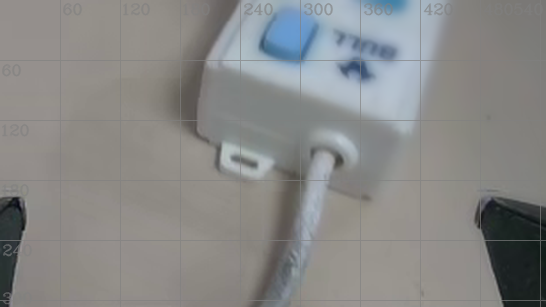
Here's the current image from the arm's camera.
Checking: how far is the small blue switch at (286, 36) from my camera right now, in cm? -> 18.0 centimetres
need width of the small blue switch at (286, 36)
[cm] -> 1.1 centimetres
